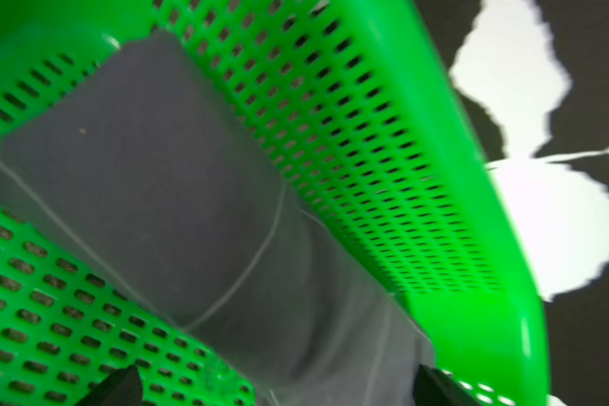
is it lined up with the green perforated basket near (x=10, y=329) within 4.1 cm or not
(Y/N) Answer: N
